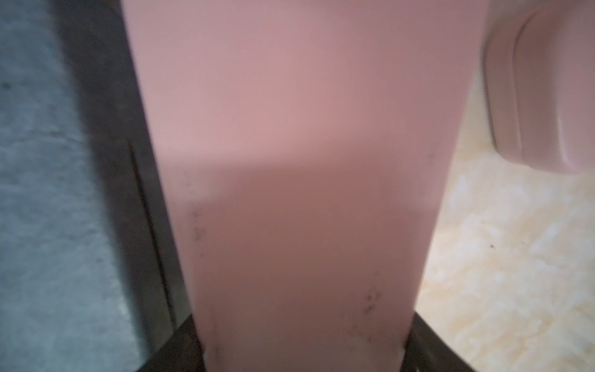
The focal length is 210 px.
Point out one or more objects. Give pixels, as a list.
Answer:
- pink glasses case [299, 128]

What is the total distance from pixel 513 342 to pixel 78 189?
273mm

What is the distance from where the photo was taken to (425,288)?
133 mm

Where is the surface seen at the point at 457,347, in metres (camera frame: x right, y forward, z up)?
(0.115, 0.151, -0.111)

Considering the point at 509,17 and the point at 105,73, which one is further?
the point at 509,17

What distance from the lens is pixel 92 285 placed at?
68 millimetres

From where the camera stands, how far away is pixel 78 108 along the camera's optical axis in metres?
0.058

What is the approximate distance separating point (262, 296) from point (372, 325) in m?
0.036

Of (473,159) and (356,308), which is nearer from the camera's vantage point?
(356,308)

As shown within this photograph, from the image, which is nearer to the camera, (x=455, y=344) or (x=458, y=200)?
(x=458, y=200)

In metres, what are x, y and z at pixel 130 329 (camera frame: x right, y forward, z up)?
(-0.060, 0.074, -0.048)

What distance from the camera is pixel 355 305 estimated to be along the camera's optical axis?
2.55 inches

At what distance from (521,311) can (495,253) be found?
0.059 meters

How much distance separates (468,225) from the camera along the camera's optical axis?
5.05 inches

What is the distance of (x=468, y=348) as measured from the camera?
153mm

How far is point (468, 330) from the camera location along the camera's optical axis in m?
0.149

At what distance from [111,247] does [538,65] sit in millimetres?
171

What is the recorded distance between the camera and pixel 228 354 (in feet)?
0.199
